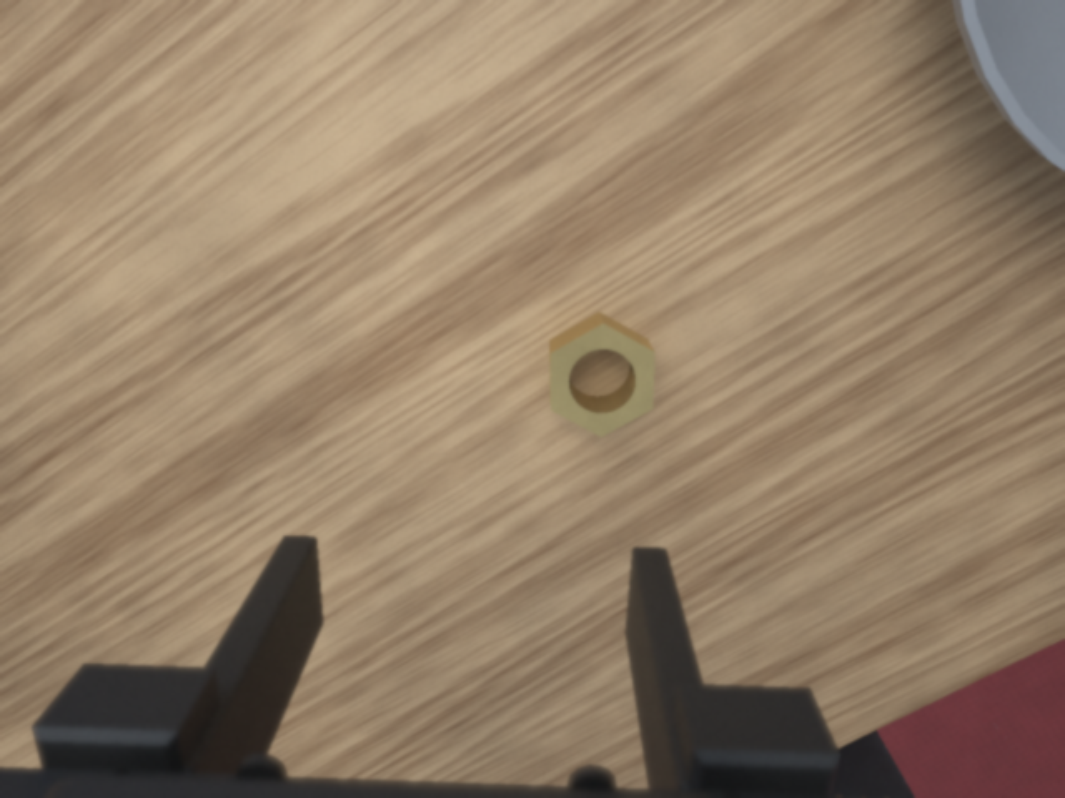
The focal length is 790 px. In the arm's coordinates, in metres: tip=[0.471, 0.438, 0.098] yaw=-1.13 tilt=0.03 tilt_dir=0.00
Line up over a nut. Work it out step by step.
Nut: at (609, 404)
Where the gripper would land: (501, 377)
Gap right in the picture: about 0.035 m
Gap up in the picture: about -0.005 m
Picture right, in the arm's axes = (cos(yaw), sin(yaw)) = (cos(-1.13), sin(-1.13)) = (0.427, -0.904)
Picture up, in the arm's axes = (-sin(yaw), cos(yaw)) = (0.904, 0.427)
Move = gap right * picture right + gap up * picture up = 0.035 * (0.427, -0.904) + (-0.005) * (0.904, 0.427) = (0.010, -0.034) m
Target = tip + move = (0.471, 0.438) + (0.010, -0.034) = (0.481, 0.404) m
Distance to move = sqrt(0.010^2 + (-0.034)^2) = 0.035 m
Lined up before the move (within 0.02 m)? 0.035 >= 0.02, so no
